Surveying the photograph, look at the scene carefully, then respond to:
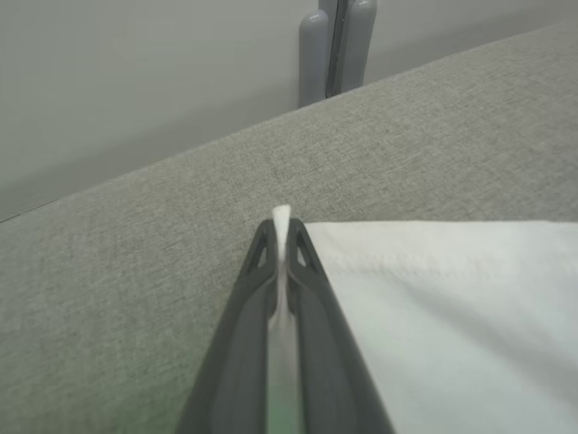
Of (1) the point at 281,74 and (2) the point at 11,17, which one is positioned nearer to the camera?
(2) the point at 11,17

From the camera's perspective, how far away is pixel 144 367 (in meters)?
0.096

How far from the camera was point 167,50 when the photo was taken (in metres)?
0.328

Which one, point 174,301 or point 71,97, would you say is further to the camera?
point 71,97

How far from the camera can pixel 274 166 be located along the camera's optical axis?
0.130m

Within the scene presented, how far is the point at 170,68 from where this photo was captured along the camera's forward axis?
34.7 cm

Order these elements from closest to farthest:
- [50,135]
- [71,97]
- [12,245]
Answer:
[12,245] → [71,97] → [50,135]

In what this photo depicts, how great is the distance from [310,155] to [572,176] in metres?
0.106

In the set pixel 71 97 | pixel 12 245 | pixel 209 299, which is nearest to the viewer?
pixel 209 299

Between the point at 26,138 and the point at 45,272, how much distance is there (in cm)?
35.7

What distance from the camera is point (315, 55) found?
397 millimetres

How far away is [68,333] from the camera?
4.10 inches

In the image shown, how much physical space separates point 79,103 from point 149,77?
0.091 meters

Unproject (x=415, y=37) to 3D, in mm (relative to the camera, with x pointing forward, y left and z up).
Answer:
(435, -192, 274)

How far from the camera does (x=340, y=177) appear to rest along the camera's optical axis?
123mm

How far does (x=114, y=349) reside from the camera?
0.326 feet

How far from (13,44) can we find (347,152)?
0.354 meters

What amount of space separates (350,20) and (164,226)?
1.213 feet

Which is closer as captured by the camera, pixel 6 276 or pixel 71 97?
pixel 6 276

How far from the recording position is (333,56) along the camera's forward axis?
1.334 feet

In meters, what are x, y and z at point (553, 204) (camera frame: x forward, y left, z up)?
(0.108, -0.100, 0.005)

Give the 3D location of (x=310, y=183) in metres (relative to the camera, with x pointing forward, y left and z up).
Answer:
(0.123, -0.009, 0.014)

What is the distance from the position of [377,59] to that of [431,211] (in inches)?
16.77
